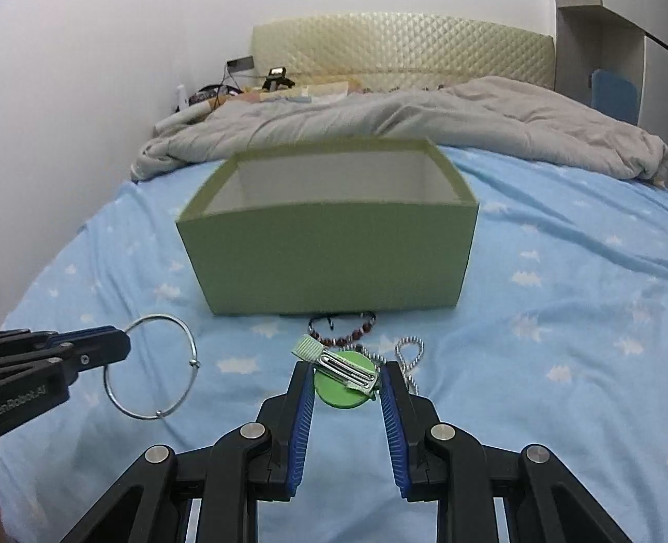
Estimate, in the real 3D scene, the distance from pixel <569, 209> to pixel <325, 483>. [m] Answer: About 0.53 meters.
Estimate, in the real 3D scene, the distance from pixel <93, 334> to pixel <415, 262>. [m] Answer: About 0.23 meters.
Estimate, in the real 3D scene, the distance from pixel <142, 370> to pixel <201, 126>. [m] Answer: About 0.76 meters.
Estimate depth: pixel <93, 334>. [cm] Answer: That's 14 centimeters.
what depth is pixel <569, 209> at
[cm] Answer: Looks like 42 centimeters.
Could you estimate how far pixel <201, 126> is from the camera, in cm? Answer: It's roughly 77 centimeters from the lens.
